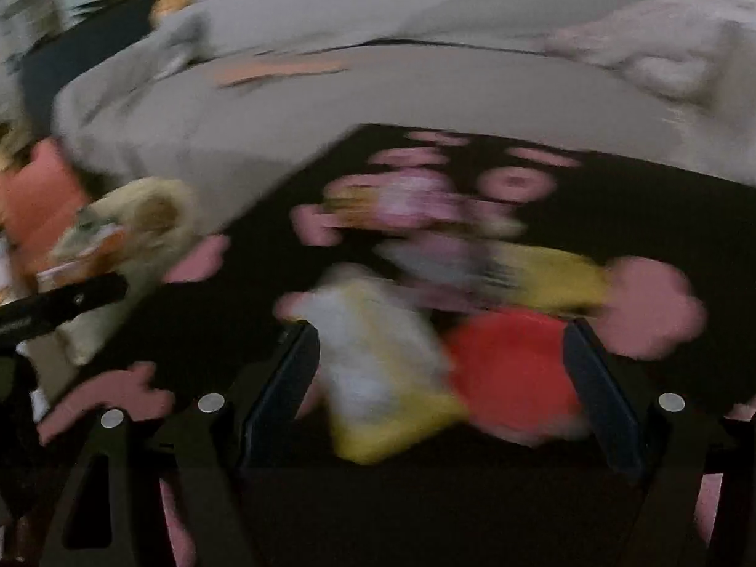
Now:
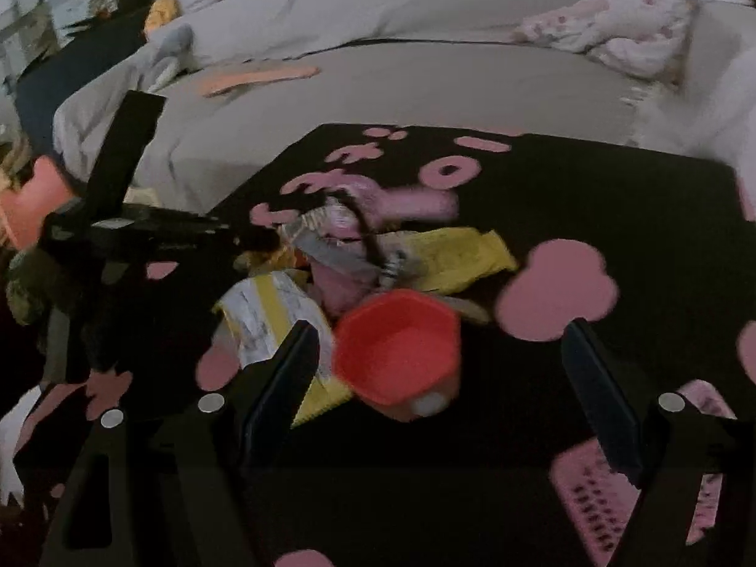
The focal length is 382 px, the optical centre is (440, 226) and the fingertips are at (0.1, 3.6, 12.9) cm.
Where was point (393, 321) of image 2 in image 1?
[507, 340]
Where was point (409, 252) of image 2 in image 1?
[513, 267]
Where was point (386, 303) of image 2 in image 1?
[505, 321]
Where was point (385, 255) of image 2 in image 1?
[493, 269]
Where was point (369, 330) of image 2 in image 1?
[487, 349]
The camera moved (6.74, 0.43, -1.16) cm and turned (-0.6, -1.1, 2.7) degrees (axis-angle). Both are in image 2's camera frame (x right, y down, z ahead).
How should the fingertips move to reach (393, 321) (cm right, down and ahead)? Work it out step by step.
Match in image 1: (507, 340)
Lens distortion: small
Corrected for the turn = (507, 340) rotated by (0.6, 1.1, -2.7) degrees = (520, 333)
Disparity in x = 520 - 393 = 127 px
Pixels from centre = 520 - 440 = 80 px
Depth = (focal length * move right - pixels from centre * move ahead) / disparity = (382 * 6.74 - 80 * (-1.16)) / 127 = (2574.68 - (-92.8)) / 127 = 2667.48 / 127 = 21.0 cm
Right of the camera = (x - centre x) * depth / focal length = (393 - 440) * 21.0 / 382 = -2.6 cm
Down from the camera = (y - centre y) * depth / focal length = (321 - 226) * 21.0 / 382 = 5.2 cm
Offset = (right, down, depth) - fingertips = (-2.6, 5.2, 21.0) - (0.1, 3.6, 12.9) = (-2.7, 1.6, 8.1) cm
Between the fingers? no
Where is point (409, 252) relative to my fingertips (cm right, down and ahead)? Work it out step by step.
Match in image 1: (513, 267)
Lens distortion: small
Corrected for the turn = (513, 267) rotated by (0.6, 1.1, -2.7) degrees = (522, 259)
Disparity in x = 522 - 409 = 113 px
Pixels from centre = 522 - 440 = 82 px
Depth = (focal length * move right - pixels from centre * move ahead) / disparity = (382 * 6.74 - 82 * (-1.16)) / 113 = (2574.68 - (-95.12)) / 113 = 2669.8 / 113 = 23.6 cm
Right of the camera = (x - centre x) * depth / focal length = (409 - 440) * 23.6 / 382 = -1.9 cm
Down from the camera = (y - centre y) * depth / focal length = (252 - 226) * 23.6 / 382 = 1.6 cm
Offset = (right, down, depth) - fingertips = (-1.9, 1.6, 23.6) - (0.1, 3.6, 12.9) = (-2.0, -2.0, 10.7) cm
Between the fingers? no
